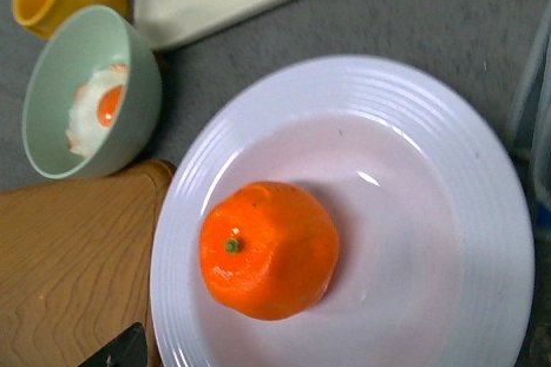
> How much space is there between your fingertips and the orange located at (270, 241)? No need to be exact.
It's 12 centimeters.
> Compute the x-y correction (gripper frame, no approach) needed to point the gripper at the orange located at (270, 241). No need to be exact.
Move 2 centimeters to the left and 4 centimeters down.
